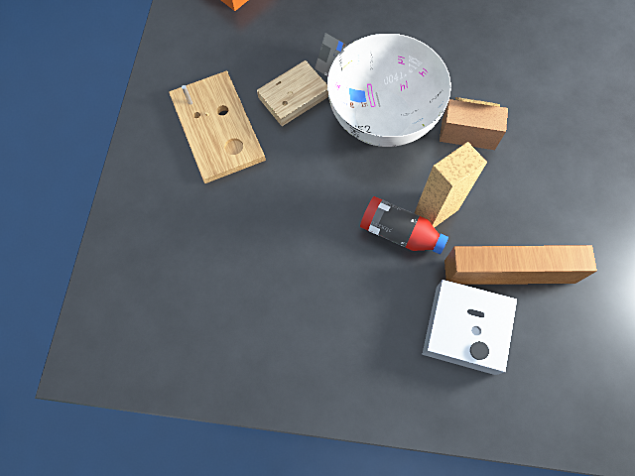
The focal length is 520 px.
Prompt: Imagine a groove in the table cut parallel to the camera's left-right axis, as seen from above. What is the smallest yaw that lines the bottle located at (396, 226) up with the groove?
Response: 26 degrees.

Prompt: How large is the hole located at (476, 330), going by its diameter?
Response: 1.4 cm.

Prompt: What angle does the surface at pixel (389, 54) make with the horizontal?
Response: 68 degrees.

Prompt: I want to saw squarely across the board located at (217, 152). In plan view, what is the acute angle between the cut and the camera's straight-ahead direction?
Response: 67 degrees.

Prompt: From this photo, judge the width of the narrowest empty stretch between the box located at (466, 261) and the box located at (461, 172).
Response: 5.4 cm.

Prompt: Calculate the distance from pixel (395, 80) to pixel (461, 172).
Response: 30.5 cm.

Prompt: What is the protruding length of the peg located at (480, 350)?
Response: 0.7 cm.

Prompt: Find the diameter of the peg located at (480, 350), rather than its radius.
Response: 2.5 cm.

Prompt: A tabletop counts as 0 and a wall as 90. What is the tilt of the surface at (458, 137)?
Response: 90 degrees.

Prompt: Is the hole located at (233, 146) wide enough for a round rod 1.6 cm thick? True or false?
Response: True.

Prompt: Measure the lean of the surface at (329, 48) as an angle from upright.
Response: 30 degrees.

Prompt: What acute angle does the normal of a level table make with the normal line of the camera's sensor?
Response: 20 degrees.

